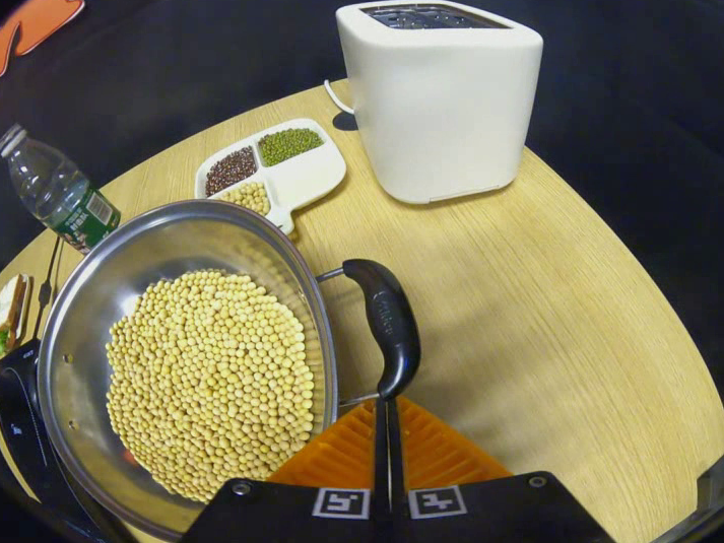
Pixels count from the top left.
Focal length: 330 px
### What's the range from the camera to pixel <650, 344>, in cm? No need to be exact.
16 cm.

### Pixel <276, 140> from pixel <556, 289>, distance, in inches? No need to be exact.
13 in.

